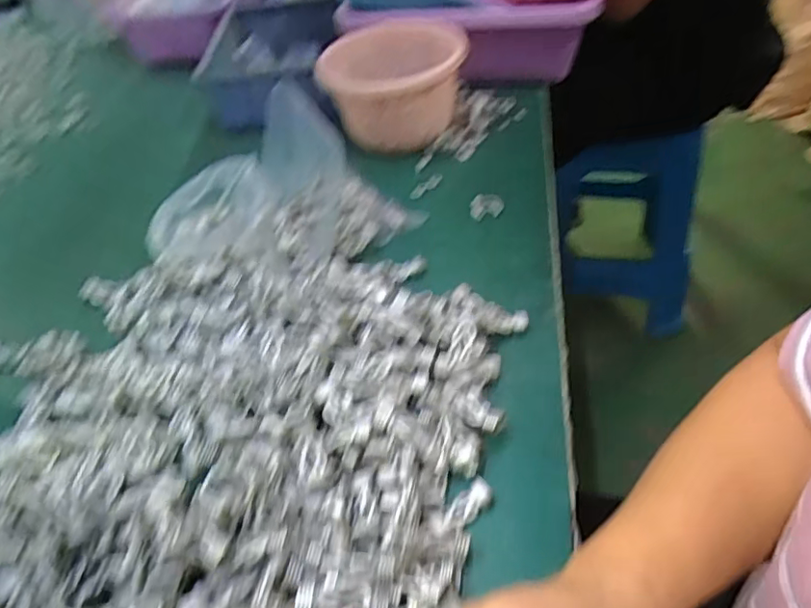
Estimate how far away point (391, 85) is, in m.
0.578
